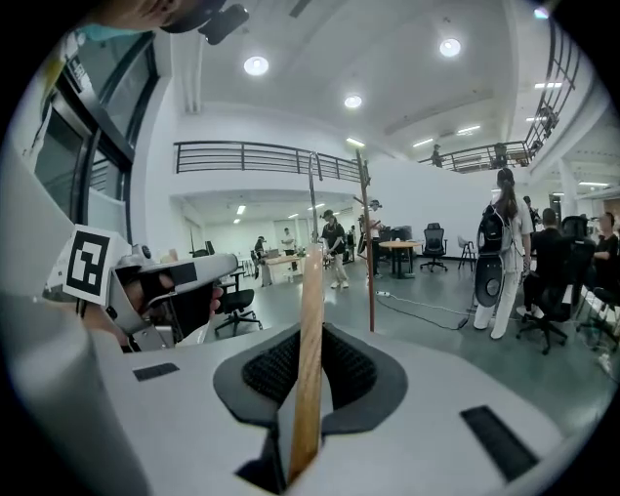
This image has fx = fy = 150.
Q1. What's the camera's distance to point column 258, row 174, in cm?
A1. It's roughly 347.8 cm from the lens.

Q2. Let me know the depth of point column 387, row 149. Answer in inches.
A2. Around 262.4 in.

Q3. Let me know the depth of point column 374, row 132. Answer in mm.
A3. The depth is 5793 mm.

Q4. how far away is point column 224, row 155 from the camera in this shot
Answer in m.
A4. Its depth is about 3.054 m.

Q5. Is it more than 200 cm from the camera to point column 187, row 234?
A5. yes

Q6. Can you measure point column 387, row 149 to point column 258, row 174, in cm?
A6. That's roughly 726.9 cm.

